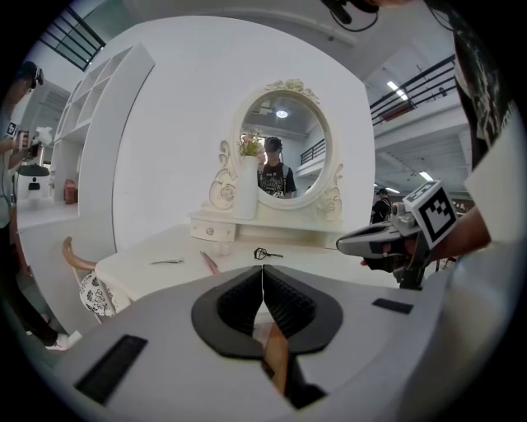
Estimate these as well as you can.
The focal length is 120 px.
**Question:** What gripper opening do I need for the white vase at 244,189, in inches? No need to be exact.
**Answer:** 3 in

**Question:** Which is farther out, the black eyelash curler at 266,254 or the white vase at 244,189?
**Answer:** The white vase

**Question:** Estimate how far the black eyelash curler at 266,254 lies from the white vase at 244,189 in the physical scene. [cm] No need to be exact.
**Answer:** 24 cm

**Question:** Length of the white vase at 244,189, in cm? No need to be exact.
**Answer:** 23 cm

